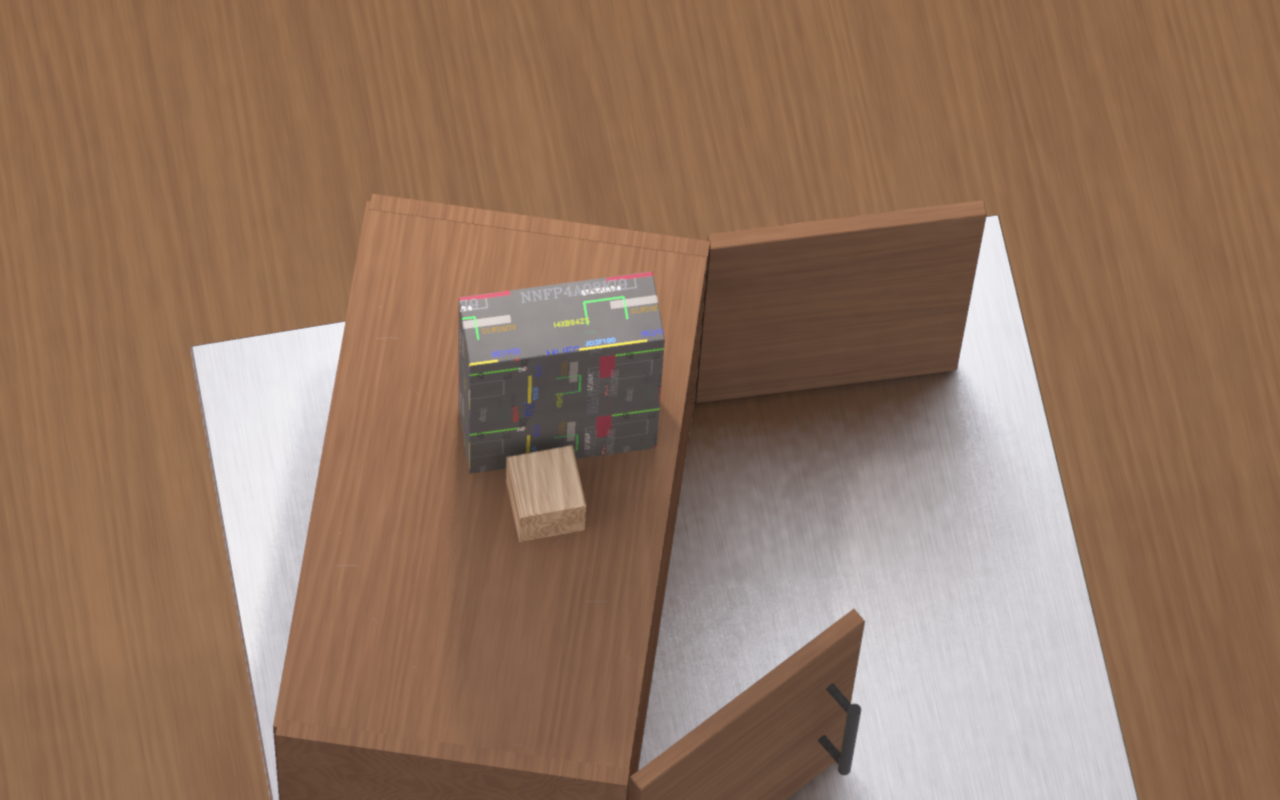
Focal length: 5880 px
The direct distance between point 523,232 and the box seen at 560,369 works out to one foot.
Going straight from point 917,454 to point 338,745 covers two feet.
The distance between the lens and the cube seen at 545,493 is fifteen feet.
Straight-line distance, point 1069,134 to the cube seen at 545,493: five feet.
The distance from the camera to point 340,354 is fifteen feet.
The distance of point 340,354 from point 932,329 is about two feet.
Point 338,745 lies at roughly fifteen feet from the camera.
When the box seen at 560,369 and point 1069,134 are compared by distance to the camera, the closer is the box seen at 560,369.
